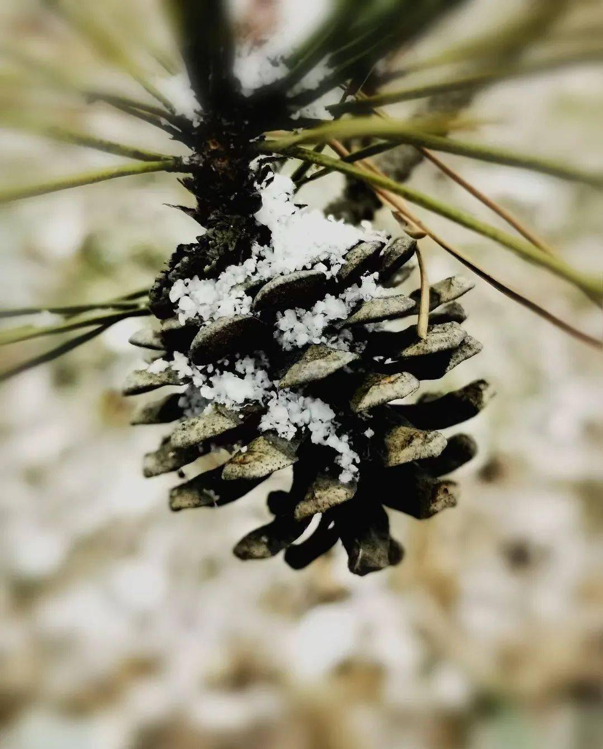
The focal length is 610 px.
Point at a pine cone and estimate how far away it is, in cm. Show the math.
Pixel: (316, 404)
Opposite edges: (136, 416), (487, 395)
Apparent size = √((487 - 136)² + (416 - 395)²) = 352 px
True size ≈ 5.0 cm
Distance = focal length · true size / apparent size = 610 · 5.0 / 352 = 8.7 cm
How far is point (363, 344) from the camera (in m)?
0.089
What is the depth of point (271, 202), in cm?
8.7
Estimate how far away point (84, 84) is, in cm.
6.9
